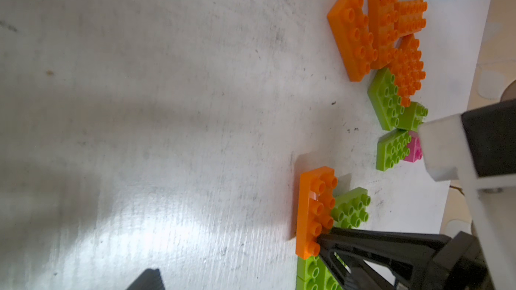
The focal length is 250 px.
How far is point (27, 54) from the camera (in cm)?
8.7
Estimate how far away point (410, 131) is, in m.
0.313
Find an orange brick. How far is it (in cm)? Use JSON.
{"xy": [319, 181], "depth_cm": 18.6}
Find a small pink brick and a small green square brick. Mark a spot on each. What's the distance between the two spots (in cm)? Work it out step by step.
Small pink brick: at (413, 153), depth ≈ 31.5 cm
Small green square brick: at (386, 100), depth ≈ 25.3 cm
Gap in the image plane ≈ 8.5 cm
Depth gap = 31.5 − 25.3 = 6.2 cm
Straight-line distance = √(gap in the image plane² + depth gap²) = √(8.5² + 6.2²) = 10.5 cm
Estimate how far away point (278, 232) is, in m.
0.195
